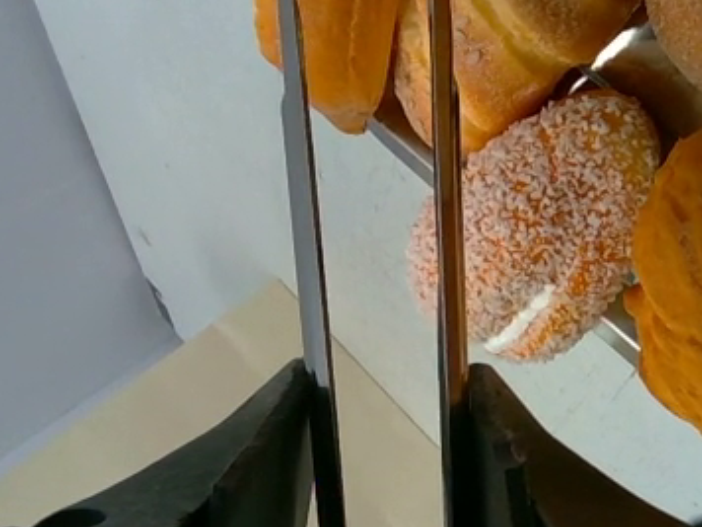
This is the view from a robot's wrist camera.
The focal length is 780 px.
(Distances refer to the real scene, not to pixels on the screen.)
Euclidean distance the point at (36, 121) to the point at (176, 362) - 34.4 centimeters
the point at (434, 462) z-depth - 51.1 centimeters
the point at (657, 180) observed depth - 17.4 centimeters
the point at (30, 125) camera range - 76.0 centimeters
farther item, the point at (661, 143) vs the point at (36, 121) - the point at (36, 121)
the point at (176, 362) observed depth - 54.2 centimeters
